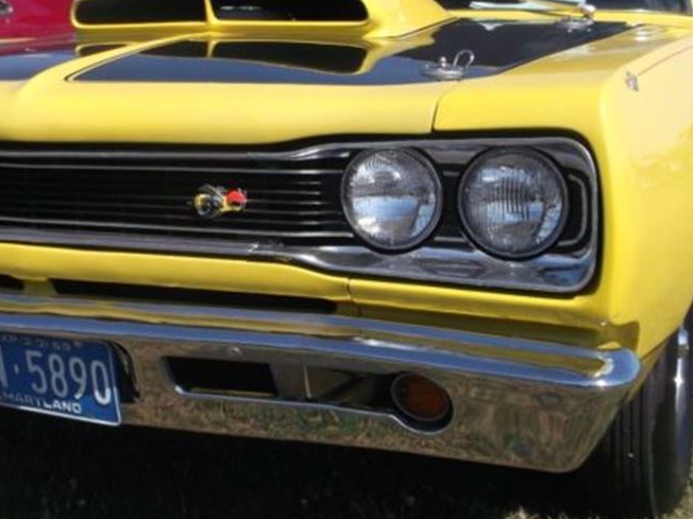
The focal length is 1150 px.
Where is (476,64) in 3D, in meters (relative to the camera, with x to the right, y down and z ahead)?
(0.25, -0.37, 2.21)

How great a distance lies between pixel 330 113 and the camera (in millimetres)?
1957

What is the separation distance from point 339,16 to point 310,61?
0.48 meters

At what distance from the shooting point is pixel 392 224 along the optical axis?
1982mm

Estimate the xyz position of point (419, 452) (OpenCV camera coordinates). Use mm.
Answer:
(129, 345, 2090)

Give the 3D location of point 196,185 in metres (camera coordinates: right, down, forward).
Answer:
(-0.27, -0.13, 2.05)

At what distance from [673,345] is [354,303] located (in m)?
0.83

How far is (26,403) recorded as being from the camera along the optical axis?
2.30 meters

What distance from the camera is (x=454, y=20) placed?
118 inches

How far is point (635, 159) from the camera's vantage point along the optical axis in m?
1.89

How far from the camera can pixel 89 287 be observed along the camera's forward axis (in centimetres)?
218

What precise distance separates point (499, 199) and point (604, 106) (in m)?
0.22

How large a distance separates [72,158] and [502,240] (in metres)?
0.80

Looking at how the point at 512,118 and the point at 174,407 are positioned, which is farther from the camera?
the point at 174,407

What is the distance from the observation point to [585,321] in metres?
1.87

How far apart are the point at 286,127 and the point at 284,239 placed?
0.20 metres

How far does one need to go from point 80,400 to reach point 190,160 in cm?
57

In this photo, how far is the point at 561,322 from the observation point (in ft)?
6.18

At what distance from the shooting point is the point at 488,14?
10.2 ft
